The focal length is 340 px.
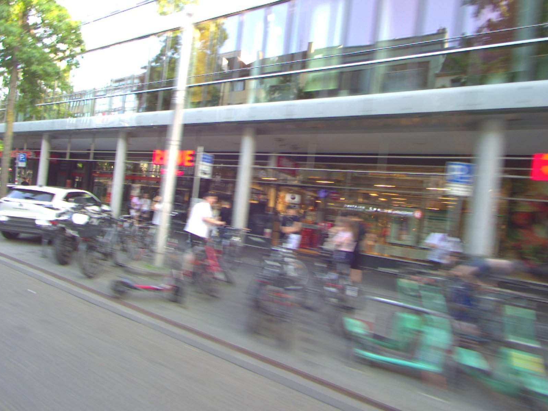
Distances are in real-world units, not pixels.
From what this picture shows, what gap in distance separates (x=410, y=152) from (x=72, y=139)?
15.7m

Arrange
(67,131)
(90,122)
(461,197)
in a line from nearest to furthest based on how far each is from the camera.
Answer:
1. (461,197)
2. (90,122)
3. (67,131)

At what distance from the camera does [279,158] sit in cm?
1136

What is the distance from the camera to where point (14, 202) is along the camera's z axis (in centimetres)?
854

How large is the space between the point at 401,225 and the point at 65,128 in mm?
14921

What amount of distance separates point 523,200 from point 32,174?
27516 mm

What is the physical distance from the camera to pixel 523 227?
32.2 feet

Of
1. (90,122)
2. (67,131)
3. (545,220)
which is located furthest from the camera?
(67,131)

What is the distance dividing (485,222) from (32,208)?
11.0m

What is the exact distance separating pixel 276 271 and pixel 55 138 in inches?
690

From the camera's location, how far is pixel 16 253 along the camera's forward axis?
7650 mm

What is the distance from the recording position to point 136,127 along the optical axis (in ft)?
42.0

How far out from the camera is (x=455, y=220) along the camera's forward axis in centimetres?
1067

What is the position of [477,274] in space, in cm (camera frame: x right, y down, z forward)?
(274, 90, 473)

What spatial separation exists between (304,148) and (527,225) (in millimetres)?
6880

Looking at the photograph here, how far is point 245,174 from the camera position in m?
10.7

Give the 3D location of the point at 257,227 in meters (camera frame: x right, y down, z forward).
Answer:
(-0.71, 0.86, 13.96)

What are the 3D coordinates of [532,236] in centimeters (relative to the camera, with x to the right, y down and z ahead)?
(710, 82, 974)

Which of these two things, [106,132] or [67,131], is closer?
[106,132]

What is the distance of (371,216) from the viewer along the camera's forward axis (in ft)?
38.8

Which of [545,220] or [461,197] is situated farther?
[545,220]

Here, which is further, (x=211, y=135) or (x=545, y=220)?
(x=211, y=135)

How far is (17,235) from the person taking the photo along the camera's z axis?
31.2 ft
